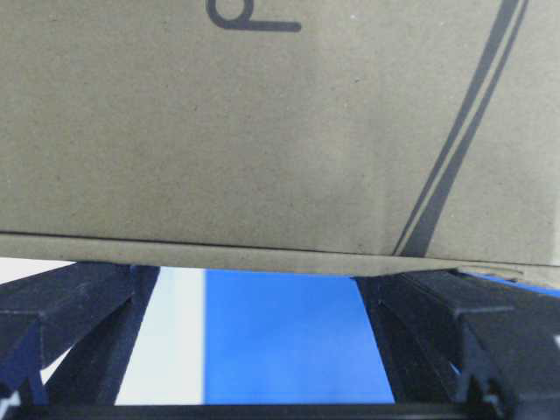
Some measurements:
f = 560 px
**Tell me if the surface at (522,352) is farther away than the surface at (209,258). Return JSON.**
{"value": false}

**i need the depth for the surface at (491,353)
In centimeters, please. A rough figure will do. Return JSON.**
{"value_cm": 8}

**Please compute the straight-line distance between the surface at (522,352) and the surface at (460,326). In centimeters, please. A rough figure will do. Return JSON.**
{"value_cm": 1}

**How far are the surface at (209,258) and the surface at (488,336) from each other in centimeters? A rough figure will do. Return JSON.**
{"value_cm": 6}

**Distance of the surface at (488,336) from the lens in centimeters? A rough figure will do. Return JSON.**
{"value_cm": 8}

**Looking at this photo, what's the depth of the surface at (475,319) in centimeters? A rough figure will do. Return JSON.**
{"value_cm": 9}

